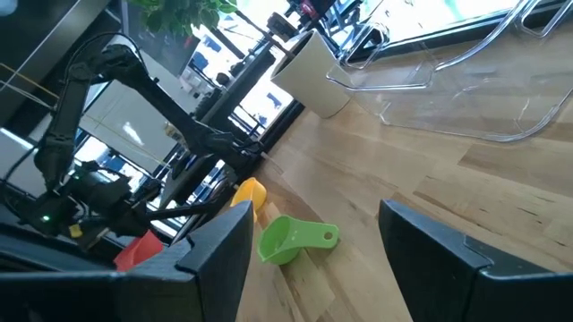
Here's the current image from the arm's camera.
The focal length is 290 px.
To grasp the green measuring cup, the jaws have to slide left.
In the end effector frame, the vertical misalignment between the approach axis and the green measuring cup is 15.9 centimetres down.
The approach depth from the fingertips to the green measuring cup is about 21.7 centimetres.
